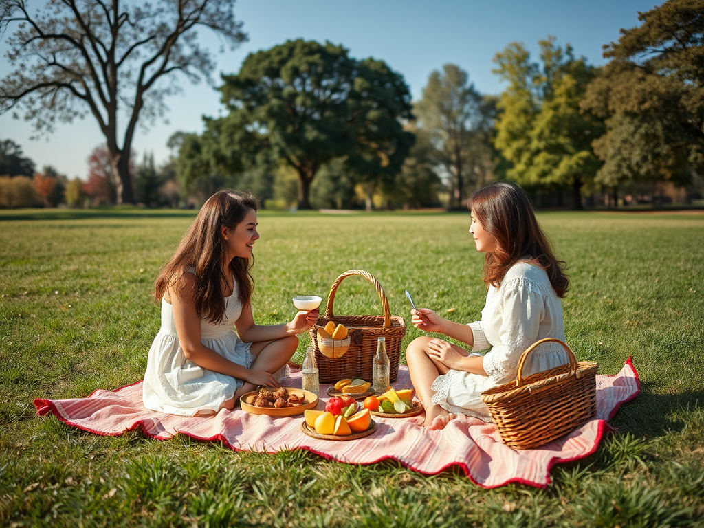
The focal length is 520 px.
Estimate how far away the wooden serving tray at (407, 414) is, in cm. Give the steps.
Endpoints: (372, 415), (420, 403)
Real span: about 36.5 cm
Span in pixels = sqrt((420 - 372)^2 + (415 - 403)^2) = 49 px
Depth = focal length * real span / span in pixels = 520 * 36.5 / 49 = 387.3 cm
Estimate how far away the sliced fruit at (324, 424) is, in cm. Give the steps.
Endpoints: (325, 412), (325, 434)
Real span: about 14.6 cm
Span in pixels = 434 - 412 = 22 px
Depth = focal length * real span / span in pixels = 520 * 14.6 / 22 = 345.1 cm
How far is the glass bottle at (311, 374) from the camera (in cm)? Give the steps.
Endpoints: (309, 346), (311, 391)
Real span: about 37.4 cm
Span in pixels = sqrt((311 - 309)^2 + (391 - 346)^2) = 45 px
Depth = focal length * real span / span in pixels = 520 * 37.4 / 45 = 432.2 cm
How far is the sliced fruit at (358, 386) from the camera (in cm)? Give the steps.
Endpoints: (342, 387), (369, 387)
Real span: about 21.9 cm
Span in pixels = 369 - 342 = 27 px
Depth = focal length * real span / span in pixels = 520 * 21.9 / 27 = 421.8 cm
